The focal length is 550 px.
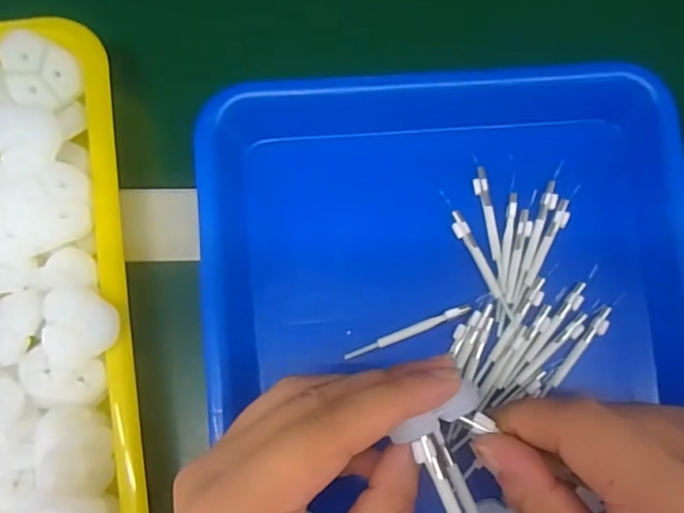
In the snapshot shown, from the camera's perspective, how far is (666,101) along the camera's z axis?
0.280 meters

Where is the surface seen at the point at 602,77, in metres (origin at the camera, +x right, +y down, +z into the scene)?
(0.140, -0.094, 0.292)

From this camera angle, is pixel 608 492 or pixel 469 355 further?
pixel 469 355

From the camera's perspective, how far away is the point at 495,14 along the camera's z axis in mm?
826

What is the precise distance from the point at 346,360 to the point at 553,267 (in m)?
0.123

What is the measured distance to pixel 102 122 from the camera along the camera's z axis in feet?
1.008

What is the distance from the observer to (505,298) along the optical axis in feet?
0.932

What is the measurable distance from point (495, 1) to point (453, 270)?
0.666m

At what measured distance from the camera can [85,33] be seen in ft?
1.044

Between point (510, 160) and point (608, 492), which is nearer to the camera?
point (608, 492)

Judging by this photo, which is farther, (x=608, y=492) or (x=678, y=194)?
(x=678, y=194)

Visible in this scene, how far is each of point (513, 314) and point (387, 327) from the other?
68mm

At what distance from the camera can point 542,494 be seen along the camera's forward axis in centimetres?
17.7

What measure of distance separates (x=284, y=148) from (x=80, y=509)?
20.2 cm

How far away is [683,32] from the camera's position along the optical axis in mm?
654

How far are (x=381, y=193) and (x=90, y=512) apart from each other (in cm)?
21.1

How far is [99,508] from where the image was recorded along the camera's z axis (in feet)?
0.839

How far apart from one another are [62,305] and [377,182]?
0.166 m

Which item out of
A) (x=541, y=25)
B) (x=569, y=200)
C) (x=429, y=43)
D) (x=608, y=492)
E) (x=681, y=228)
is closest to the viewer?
(x=608, y=492)

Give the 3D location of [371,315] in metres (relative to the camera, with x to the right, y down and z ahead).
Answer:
(0.017, 0.033, 0.291)

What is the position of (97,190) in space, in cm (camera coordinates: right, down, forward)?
(-11.9, -3.0, 29.7)

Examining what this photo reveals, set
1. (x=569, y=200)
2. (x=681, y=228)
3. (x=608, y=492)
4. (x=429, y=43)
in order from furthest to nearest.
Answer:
(x=429, y=43) > (x=569, y=200) > (x=681, y=228) > (x=608, y=492)

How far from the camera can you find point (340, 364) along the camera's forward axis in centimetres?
28.5
